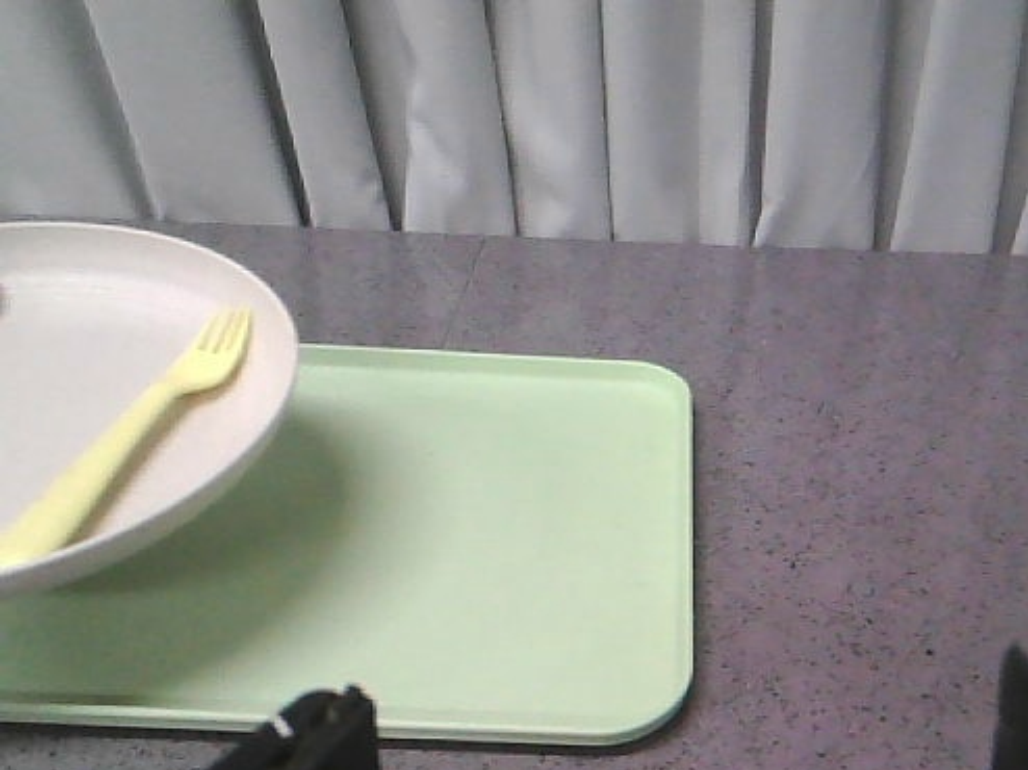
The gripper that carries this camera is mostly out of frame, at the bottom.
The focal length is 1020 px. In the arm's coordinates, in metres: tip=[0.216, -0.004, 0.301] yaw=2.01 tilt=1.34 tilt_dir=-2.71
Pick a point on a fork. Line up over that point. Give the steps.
Fork: at (211, 358)
Spot straight below the gripper: below the picture
Gap right in the picture ≈ -0.198 m
Gap up in the picture ≈ 0.321 m
Picture right, in the arm's axes = (cos(yaw), sin(yaw)) = (cos(2.01), sin(2.01)) = (-0.425, 0.905)
Picture up, in the arm's axes = (-sin(yaw), cos(yaw)) = (-0.905, -0.425)
Move = gap right * picture right + gap up * picture up = -0.198 * (-0.425, 0.905) + 0.321 * (-0.905, -0.425) = (-0.206, -0.316) m
Target = tip + move = (0.216, -0.004) + (-0.206, -0.316) = (0.010, -0.320) m
Length of the move = sqrt((-0.206)^2 + (-0.316)^2) = 0.377 m
Already lined up (within 0.02 m)? 0.377 >= 0.02, so no
